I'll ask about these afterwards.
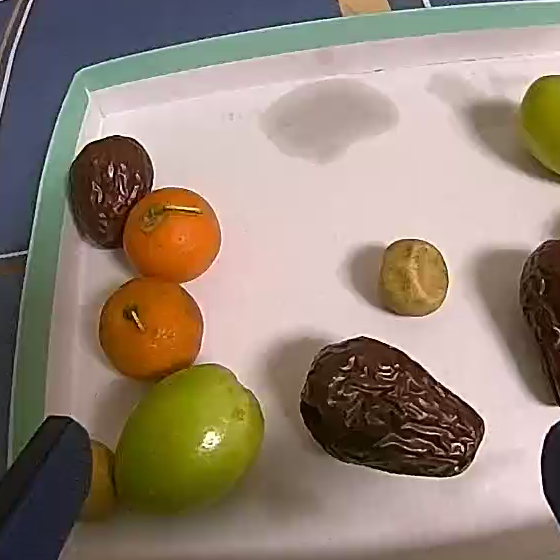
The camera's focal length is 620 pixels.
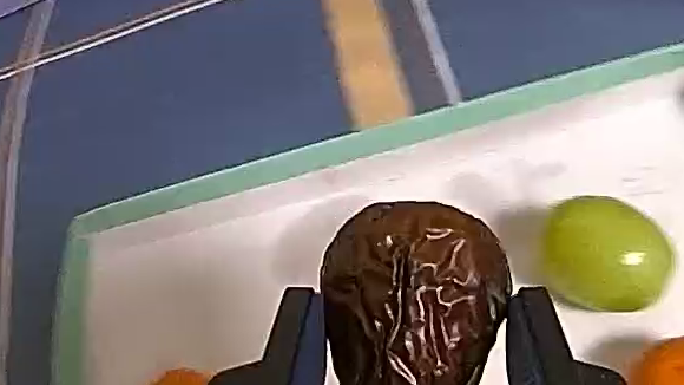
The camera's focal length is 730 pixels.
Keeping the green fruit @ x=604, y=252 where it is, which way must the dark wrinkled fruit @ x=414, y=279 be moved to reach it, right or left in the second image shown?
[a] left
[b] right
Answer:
[b] right
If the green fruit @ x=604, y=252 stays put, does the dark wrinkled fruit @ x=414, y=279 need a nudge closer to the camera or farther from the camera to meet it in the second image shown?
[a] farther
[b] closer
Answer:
[a] farther
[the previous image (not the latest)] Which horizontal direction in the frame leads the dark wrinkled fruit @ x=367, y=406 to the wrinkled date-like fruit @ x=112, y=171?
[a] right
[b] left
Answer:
[b] left
